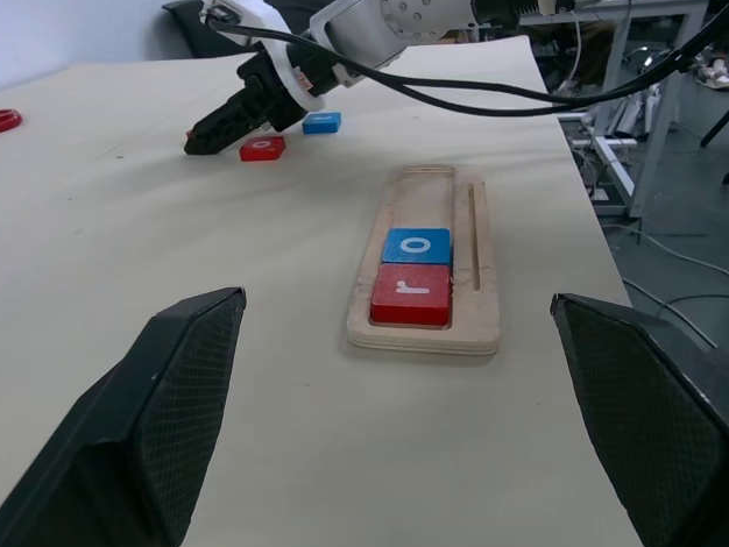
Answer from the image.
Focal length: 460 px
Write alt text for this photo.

A robot gripper's view of a pale table with a wooden tray, coloured blocks and another robot arm.

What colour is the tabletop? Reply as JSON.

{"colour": "cream"}

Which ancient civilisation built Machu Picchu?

The Inca

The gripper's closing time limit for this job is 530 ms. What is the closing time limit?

530 ms

Need depth of the blue block at <321, 122> from the camera. Report lengths in centimetres. Round it. Say it as you would aloud.

thirty-eight centimetres

I'm wondering how far the blue block at <321, 122> is from point <271, 25>. Report lengths in centimetres. Round it. Say it as you would aloud.

nine centimetres

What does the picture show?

A robot arm reaches over a light table near lettered blocks, some of them set in a wooden tray, with dark gripper fingers in the foreground.

Point <182, 247> closer than 20 centimetres to the lens?

no

